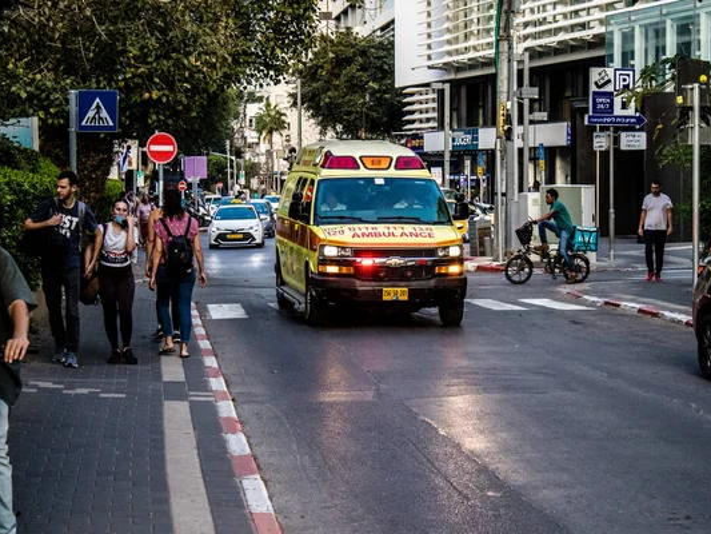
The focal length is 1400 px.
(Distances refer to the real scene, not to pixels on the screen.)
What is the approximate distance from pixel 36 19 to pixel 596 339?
7720mm

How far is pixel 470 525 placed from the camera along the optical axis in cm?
755

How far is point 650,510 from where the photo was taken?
785cm

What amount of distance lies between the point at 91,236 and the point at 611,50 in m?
35.7

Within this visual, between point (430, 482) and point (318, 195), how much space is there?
1090 centimetres

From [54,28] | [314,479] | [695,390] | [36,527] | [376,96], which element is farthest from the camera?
[376,96]

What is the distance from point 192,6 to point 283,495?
11694 millimetres

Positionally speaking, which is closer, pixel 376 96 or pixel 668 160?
pixel 668 160

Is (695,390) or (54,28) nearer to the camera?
(695,390)

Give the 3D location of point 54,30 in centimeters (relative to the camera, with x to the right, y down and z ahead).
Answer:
(-332, -261, 1547)

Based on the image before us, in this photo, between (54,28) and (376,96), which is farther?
(376,96)

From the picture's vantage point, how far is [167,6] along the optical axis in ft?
54.1

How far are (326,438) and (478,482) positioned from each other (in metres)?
1.97

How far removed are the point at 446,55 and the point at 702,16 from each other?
77.2ft

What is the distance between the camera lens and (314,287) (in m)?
18.3

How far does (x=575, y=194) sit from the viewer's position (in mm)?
35019

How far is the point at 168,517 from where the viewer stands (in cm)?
754

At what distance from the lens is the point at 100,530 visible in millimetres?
7194

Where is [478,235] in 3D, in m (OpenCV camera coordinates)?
(3.29, -0.84, 37.57)

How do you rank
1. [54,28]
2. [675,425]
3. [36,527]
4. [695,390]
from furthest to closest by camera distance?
[54,28] → [695,390] → [675,425] → [36,527]

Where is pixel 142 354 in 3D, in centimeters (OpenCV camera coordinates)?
(-239, 98, 1574)

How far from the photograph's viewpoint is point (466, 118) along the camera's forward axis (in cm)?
6665

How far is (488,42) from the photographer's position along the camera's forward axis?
58.5 metres
